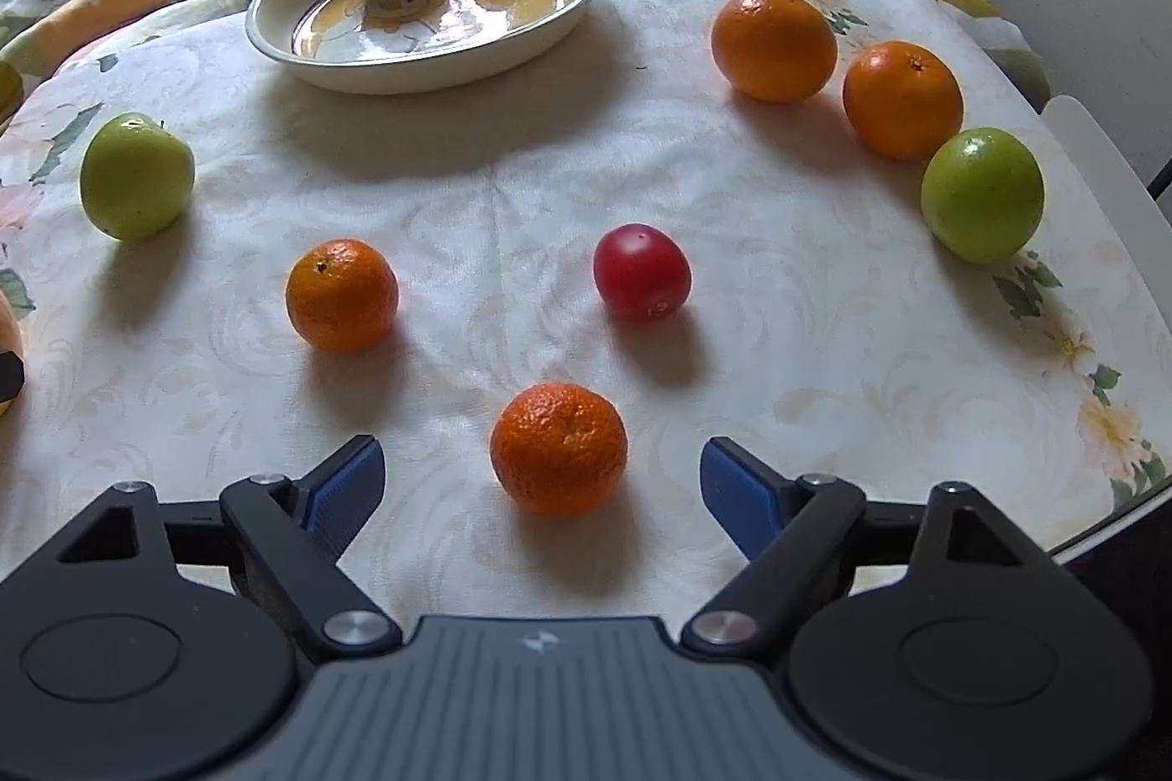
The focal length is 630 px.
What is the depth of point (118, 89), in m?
0.324
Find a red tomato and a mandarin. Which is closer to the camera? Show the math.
Red tomato: at (642, 271), depth ≈ 18.7 cm
Mandarin: at (558, 448), depth ≈ 13.0 cm
Depths: 13.0 < 18.7
Closer to the camera: mandarin
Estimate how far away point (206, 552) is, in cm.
8.0
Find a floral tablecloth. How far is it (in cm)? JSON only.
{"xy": [447, 186], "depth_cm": 24.2}
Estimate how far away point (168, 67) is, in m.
0.329
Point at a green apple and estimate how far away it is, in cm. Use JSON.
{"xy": [136, 187], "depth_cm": 21.4}
